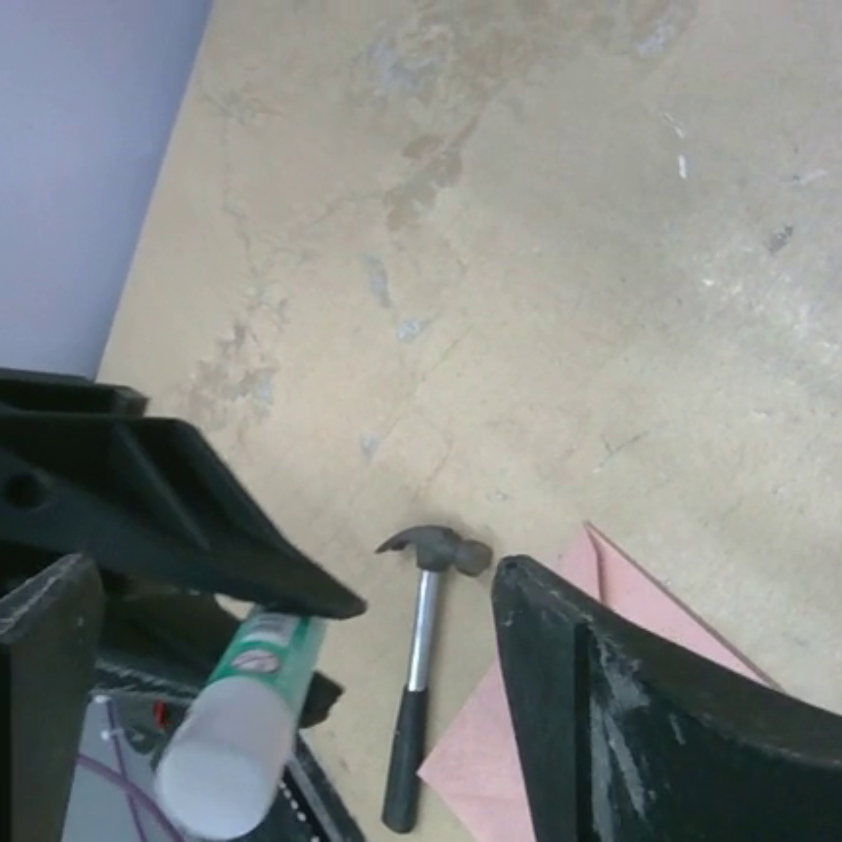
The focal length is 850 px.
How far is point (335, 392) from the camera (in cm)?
51.0
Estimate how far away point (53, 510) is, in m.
0.18
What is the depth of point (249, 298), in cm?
58.3
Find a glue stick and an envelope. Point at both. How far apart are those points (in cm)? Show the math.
Glue stick: at (232, 743), depth ~ 15.3 cm
Envelope: at (472, 768), depth ~ 42.1 cm
Gap in the image plane ~ 13.5 cm
Depth gap = 42.1 - 15.3 = 26.8 cm
Total distance = sqrt(gap in the image plane**2 + depth gap**2) = sqrt(13.5**2 + 26.8**2) = 30.0 cm
